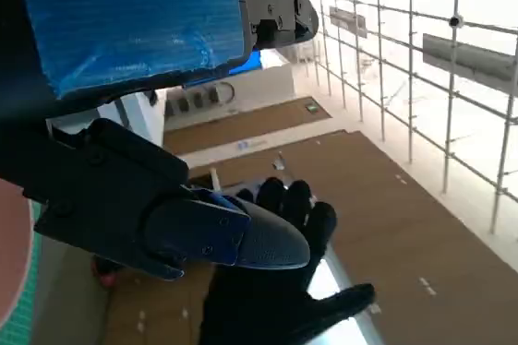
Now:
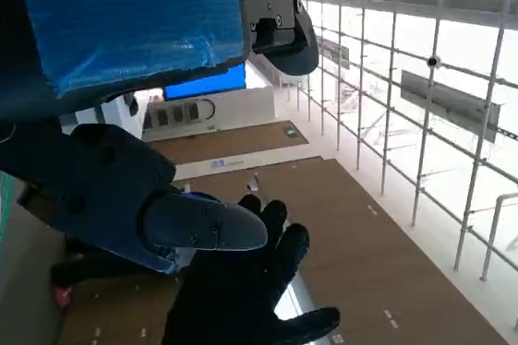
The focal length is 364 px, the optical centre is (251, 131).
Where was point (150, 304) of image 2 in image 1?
[189, 286]
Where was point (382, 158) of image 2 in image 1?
[408, 126]
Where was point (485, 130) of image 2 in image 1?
[515, 88]
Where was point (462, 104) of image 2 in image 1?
[489, 63]
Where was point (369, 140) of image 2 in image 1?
[393, 109]
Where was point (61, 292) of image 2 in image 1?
[105, 277]
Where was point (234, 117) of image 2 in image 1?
[254, 98]
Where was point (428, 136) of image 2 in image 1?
[455, 99]
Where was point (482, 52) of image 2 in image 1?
[508, 5]
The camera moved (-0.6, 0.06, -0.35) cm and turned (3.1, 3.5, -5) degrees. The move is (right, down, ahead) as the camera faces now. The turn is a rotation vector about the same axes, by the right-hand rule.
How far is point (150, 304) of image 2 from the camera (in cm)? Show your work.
Same point in image 1: (189, 286)
Lens distortion: small
Without the rotation = (189, 286) rotated by (-3.1, -3.5, 5) degrees = (149, 305)
Parallax in x = 149 - 150 = -1 px, too small to triangulate
Depth by eye ≈ 242.6 cm
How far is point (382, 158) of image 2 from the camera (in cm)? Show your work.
Same point in image 1: (408, 126)
Lens distortion: small
Without the rotation = (408, 126) rotated by (-3.1, -3.5, 5) degrees = (382, 158)
Parallax in x = 382 - 382 = 0 px, too small to triangulate
Depth by eye ≈ 405.3 cm
